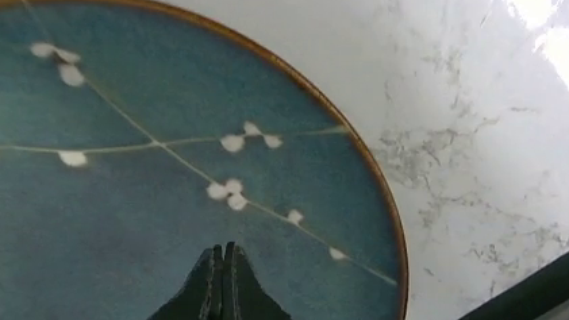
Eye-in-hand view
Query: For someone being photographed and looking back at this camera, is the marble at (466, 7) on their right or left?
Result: Left.
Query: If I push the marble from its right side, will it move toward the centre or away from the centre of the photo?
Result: Toward the centre.
